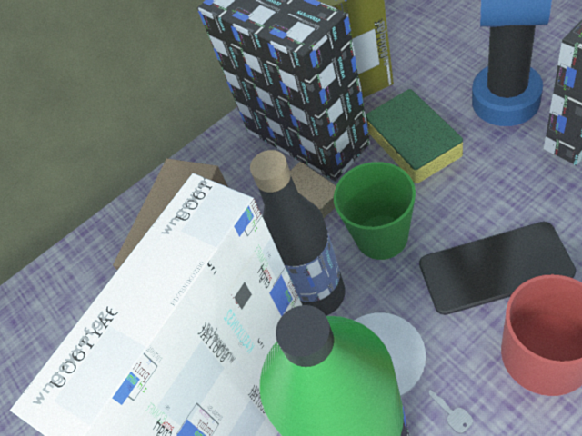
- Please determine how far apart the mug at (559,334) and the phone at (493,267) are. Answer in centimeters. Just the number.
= 9.3
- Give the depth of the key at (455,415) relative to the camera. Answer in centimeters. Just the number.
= 61.4
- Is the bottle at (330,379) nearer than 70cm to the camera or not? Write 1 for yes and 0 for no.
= 1
